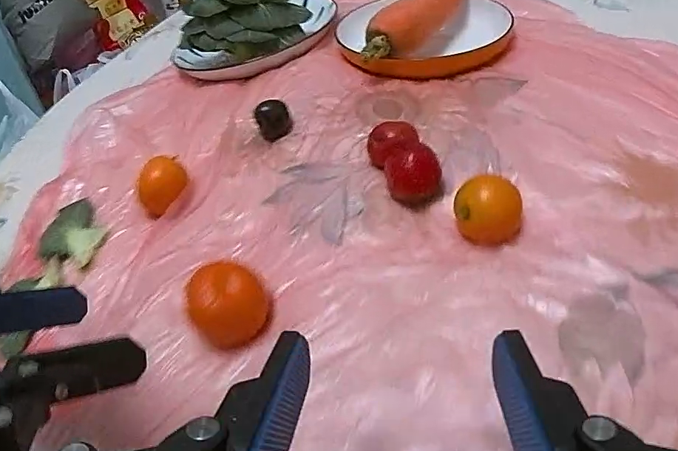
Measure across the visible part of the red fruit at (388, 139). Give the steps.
Real size ≈ 3.3 cm
Edges: (368, 155), (409, 124)
Apparent size = √((409 − 368)² + (155 − 124)²) = 51 px
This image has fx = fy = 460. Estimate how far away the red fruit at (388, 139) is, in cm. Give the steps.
Depth = focal length × real size / apparent size = 460 × 3.3 / 51 = 29.8 cm
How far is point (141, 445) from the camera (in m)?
0.180
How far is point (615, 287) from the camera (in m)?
0.215
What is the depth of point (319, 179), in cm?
29.4
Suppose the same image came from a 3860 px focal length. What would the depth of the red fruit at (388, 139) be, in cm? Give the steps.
Depth = focal length × real size / apparent size = 3860 × 3.3 / 51 = 249.8 cm
